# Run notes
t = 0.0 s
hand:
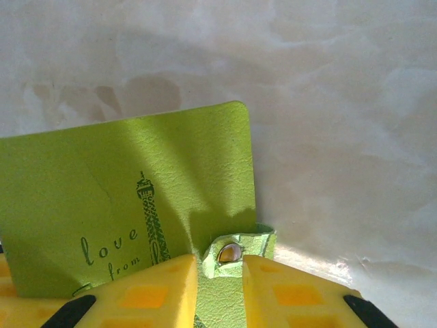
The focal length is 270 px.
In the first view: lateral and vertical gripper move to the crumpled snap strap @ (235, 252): 0.006 metres right / 0.002 metres up
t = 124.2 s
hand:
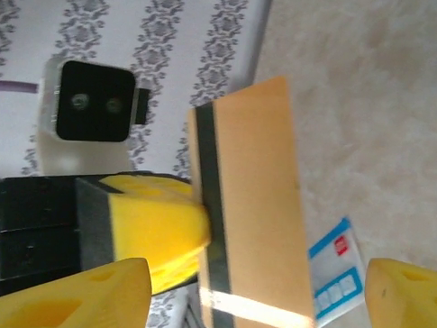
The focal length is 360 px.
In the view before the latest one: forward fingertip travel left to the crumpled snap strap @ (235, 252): 0.006 metres
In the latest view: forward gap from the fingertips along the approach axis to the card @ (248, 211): 0.030 metres
